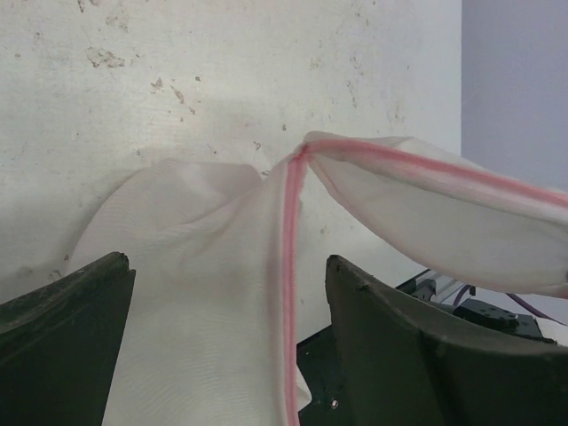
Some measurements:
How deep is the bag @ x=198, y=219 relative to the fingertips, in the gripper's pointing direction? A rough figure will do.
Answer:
3 inches
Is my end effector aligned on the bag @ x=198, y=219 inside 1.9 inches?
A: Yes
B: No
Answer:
B
